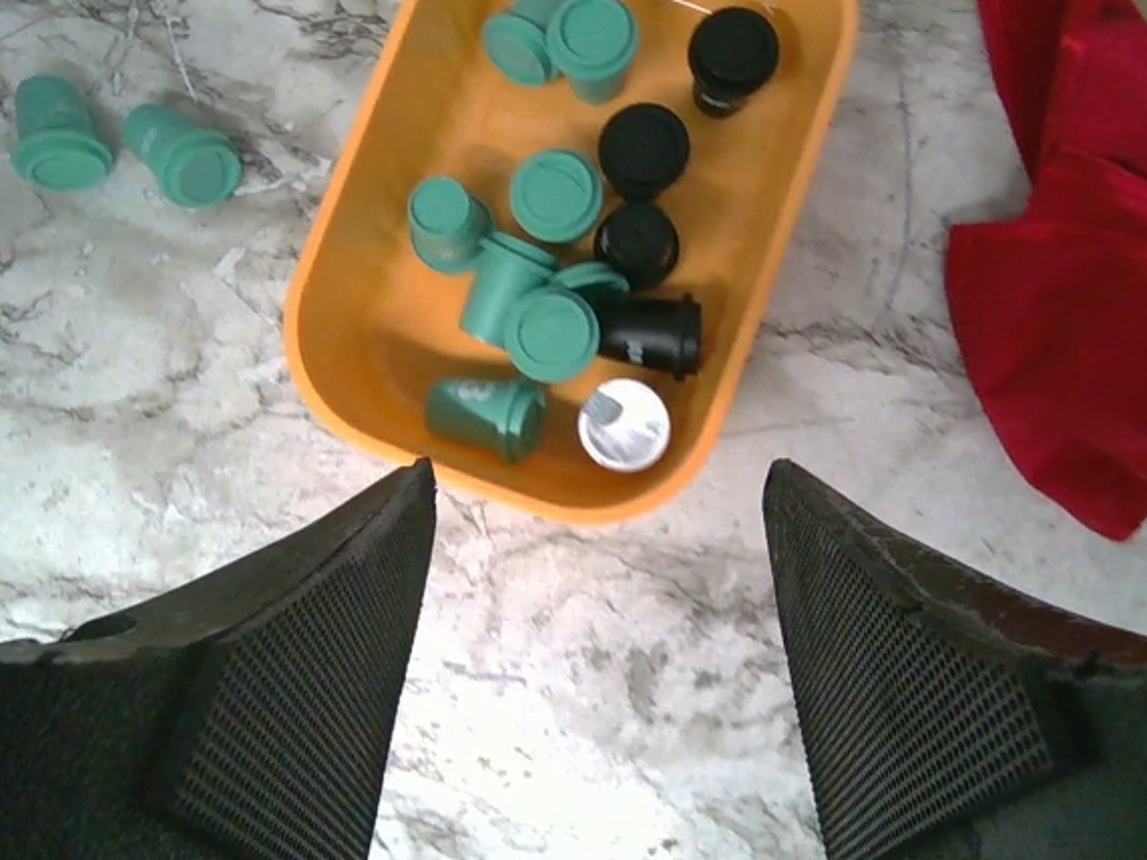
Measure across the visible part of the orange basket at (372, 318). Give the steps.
Actual size ≈ 16.3 cm
Edges: (362, 103), (782, 252)
Size in the image = √((782 - 362)² + (252 - 103)²) = 446 px
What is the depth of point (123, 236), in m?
0.36
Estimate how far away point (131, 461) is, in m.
0.35
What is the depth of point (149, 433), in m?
0.35
